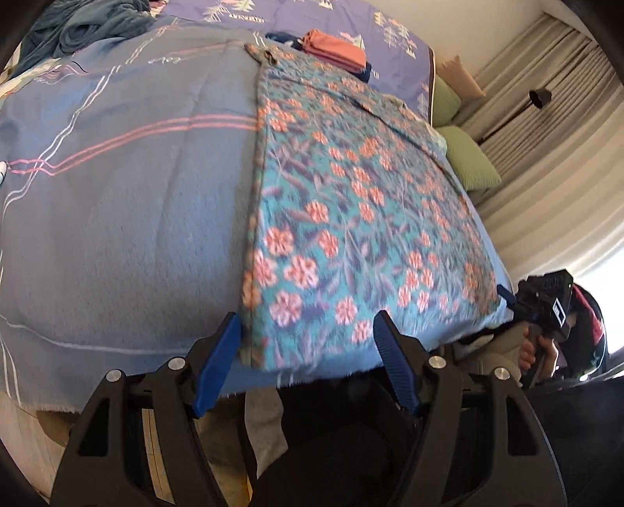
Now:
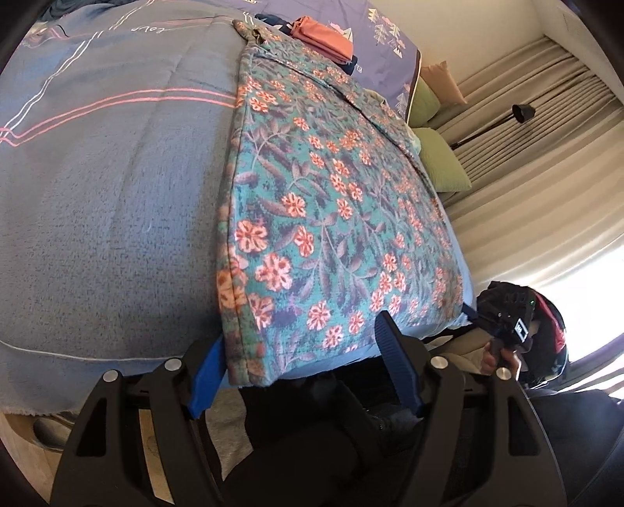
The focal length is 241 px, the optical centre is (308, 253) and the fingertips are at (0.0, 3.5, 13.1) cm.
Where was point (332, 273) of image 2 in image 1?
[357, 271]
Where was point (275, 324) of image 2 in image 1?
[304, 319]
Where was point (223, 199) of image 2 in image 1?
[252, 212]
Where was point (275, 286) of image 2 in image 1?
[303, 284]
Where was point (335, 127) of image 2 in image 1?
[354, 137]
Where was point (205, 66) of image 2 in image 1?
[225, 93]
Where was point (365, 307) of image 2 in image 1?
[392, 302]
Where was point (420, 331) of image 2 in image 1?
[454, 328]
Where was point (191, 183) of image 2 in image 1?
[224, 199]
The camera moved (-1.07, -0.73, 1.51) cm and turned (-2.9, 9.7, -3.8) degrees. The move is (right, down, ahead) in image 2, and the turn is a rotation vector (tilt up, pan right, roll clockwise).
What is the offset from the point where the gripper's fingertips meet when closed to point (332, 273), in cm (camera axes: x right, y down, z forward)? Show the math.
In image 1: (357, 271)
Lens distortion: small
Without the rotation = (357, 271) rotated by (2.9, -9.7, 3.8) degrees = (315, 260)
Parallax in x = 315 − 332 = -17 px
Pixels from centre = 315 − 308 = 7 px
Depth = (focal length × move right − pixels from centre × move ahead) ÷ parallax = (241 × (-1.07) − 7 × 1.51) ÷ (-17) = (-257.87 − 10.57) ÷ (-17) = -268.44 ÷ (-17) = 15.8 cm
Right of the camera = (x − centre x) × depth ÷ focal length = (332 − 308) × 15.8 ÷ 241 = 1.6 cm
Down from the camera = (y − centre y) × depth ÷ focal length = (273 − 253) × 15.8 ÷ 241 = 1.3 cm
From the fingertips = (right, down, depth) − fingertips = (1.6, 1.3, 15.8) − (0.0, 3.5, 13.1) = (1.6, -2.2, 2.7) cm
Between the fingers? no
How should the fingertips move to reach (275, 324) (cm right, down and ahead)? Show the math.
In image 1: (304, 319)
Lens distortion: small
Without the rotation = (304, 319) rotated by (2.9, -9.7, 3.8) degrees = (259, 305)
Parallax in y = 305 − 324 = -19 px
Pixels from centre = 305 − 253 = 52 px
Depth = (focal length × move down − pixels from centre × move ahead) ÷ parallax = (241 × (-0.73) − 52 × 1.51) ÷ (-19) = (-175.93 − 78.52) ÷ (-19) = -254.45 ÷ (-19) = 13.4 cm
Right of the camera ≈ -2.0 cm
Down from the camera ≈ 4.1 cm
From the fingertips = (right, down, depth) − fingertips = (-2.0, 4.1, 13.4) − (0.0, 3.5, 13.1) = (-2.0, 0.6, 0.3) cm
Between the fingers? yes
